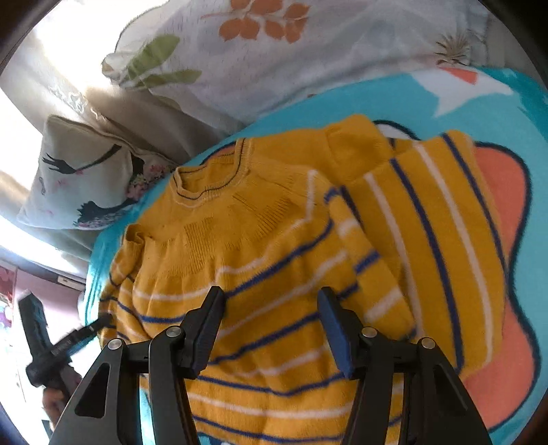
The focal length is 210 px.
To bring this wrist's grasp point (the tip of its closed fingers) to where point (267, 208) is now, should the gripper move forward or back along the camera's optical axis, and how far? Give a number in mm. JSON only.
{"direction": "forward", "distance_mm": 24}

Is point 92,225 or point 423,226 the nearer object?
point 423,226

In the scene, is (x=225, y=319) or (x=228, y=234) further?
(x=228, y=234)

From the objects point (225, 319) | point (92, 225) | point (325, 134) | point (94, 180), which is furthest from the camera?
point (92, 225)

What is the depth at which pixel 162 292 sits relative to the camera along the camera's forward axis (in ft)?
0.524

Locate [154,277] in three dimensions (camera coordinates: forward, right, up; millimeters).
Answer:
(179, -111, -41)

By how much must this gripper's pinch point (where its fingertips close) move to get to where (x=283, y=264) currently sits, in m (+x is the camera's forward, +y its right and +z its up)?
(-0.003, 0.007, 0.019)

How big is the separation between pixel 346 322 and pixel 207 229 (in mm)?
132

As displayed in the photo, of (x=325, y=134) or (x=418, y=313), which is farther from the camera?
(x=325, y=134)

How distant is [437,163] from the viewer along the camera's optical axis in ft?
0.307

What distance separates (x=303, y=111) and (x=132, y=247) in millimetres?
274

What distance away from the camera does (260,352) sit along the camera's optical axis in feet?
0.387

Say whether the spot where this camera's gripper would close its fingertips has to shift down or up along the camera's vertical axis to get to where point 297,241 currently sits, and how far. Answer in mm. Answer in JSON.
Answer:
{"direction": "up", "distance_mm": 32}

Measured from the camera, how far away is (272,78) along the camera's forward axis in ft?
0.618

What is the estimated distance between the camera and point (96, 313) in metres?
0.364

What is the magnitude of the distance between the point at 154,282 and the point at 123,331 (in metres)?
0.115

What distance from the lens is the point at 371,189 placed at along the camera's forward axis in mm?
124

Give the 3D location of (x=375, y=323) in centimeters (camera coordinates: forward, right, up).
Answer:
(8.7, 5.1, -4.3)

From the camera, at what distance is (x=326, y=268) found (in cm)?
11.6

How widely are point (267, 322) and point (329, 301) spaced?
4.4 cm

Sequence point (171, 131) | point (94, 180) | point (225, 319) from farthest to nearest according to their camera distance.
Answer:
point (171, 131) → point (94, 180) → point (225, 319)

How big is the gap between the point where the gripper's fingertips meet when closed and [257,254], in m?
0.027

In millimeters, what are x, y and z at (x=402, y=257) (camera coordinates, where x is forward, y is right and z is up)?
(102, 75, -13)

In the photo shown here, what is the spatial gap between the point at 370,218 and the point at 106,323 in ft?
1.075

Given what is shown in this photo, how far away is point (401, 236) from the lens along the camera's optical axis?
0.106m

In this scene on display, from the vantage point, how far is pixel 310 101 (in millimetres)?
210

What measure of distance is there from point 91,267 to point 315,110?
0.695 m
